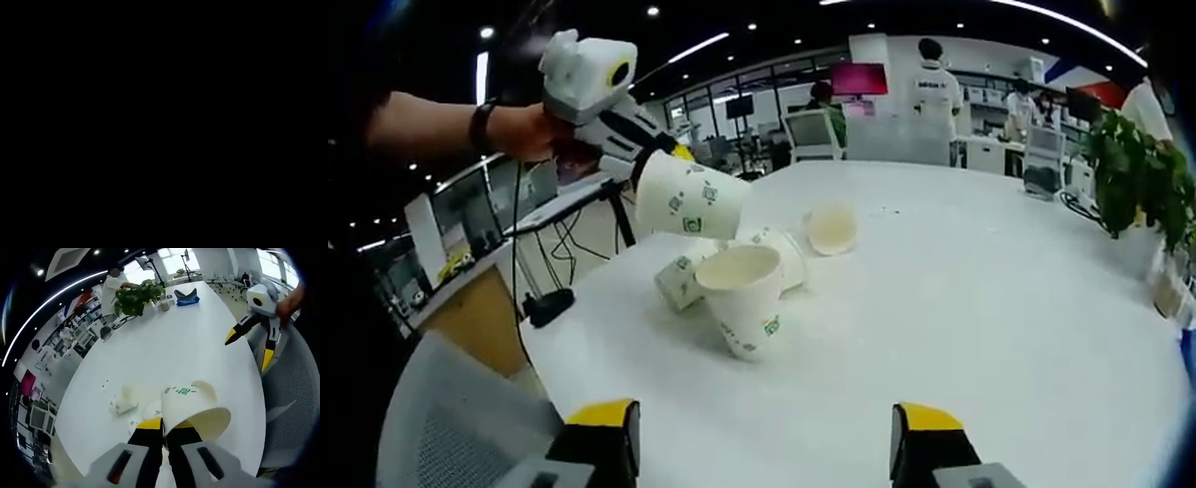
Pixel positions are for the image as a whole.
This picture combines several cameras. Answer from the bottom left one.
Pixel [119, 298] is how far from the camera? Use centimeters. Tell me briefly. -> Depth: 55.7 cm.
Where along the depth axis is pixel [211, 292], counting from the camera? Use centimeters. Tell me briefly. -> Depth: 74.3 cm.
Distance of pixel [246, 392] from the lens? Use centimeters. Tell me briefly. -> Looks like 21.5 cm.
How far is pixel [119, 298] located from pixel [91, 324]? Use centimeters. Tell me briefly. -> Best guess: 270.5 cm.
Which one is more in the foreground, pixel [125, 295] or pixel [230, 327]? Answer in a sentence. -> Pretty sure it's pixel [230, 327].
